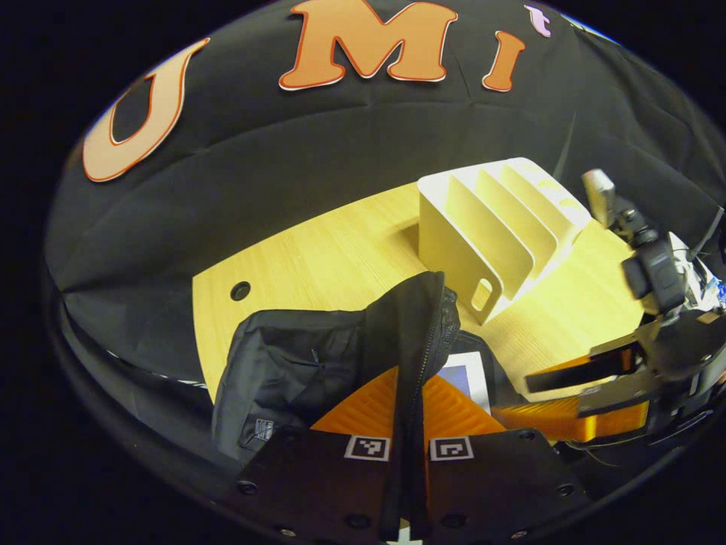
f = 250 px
- 5 inches: is the surface at [233, 367] farther than that from the camera? Reply YES or NO.
- YES
- At what distance from the camera does the cream bookshelf at [494, 228] appear (inches)? Reply in plain English.
- It's 13.5 inches away.
- Pick the nearer of the surface at [597, 289] and the black schoolbag at [297, 363]. Reply in plain English.
- The black schoolbag at [297, 363] sits closer.
- How far from the cream bookshelf at [494, 228] is the black schoolbag at [297, 363] (inches)? Reply in plain English.
- Approximately 15.3 inches.
- Camera distance of the surface at [244, 256] (inches)? Reply in plain English.
- The depth is 23.3 inches.
- Say whether the surface at [477, 206] sits closer to the lens than the surface at [291, 240] does. Reply YES or NO.
- YES
- Range to the surface at [539, 340] (inches)? Reply in plain English.
- About 13.4 inches.
- Distance of the surface at [291, 240] relative to the surface at [539, 340] (inches)? Reply in plain English.
- 24.4 inches or so.
